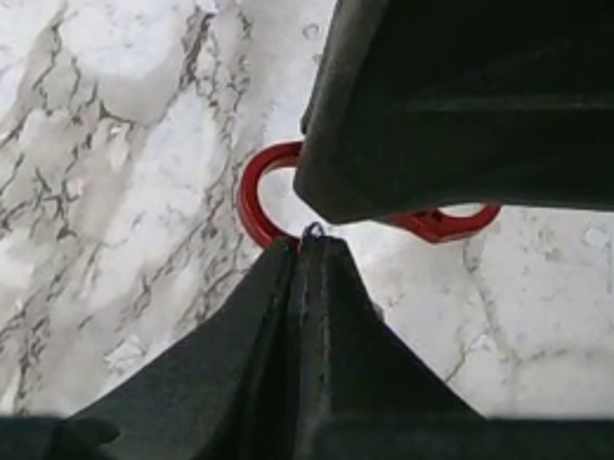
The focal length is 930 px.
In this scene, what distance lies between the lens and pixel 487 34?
111 mm

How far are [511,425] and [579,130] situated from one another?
3.94 inches

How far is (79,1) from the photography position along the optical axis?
0.316 metres

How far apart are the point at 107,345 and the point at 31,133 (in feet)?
0.249

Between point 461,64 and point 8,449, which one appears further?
point 461,64

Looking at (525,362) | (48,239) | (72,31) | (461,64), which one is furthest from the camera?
(72,31)

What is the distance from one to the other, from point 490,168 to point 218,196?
157 millimetres

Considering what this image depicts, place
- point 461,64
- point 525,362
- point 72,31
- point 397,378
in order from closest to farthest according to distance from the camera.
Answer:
1. point 397,378
2. point 461,64
3. point 525,362
4. point 72,31

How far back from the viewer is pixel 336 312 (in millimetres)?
109

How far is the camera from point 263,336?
10.1 centimetres

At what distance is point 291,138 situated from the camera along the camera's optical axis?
0.291 m

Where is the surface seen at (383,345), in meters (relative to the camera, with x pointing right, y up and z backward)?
(0.008, -0.012, -0.099)

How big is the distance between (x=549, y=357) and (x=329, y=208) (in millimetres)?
129

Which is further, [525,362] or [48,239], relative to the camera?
[48,239]

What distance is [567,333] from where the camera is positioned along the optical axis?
26.3cm

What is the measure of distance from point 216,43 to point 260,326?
0.710 feet

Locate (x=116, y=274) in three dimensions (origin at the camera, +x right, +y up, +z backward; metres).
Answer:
(-0.055, -0.013, -0.276)

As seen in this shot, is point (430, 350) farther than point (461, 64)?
Yes

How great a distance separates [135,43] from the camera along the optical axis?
0.308 meters

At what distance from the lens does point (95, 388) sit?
263 mm

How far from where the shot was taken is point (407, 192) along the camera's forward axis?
146mm

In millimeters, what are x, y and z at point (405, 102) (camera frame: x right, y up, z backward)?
(14, 18, -127)

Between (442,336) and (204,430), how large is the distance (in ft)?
0.637
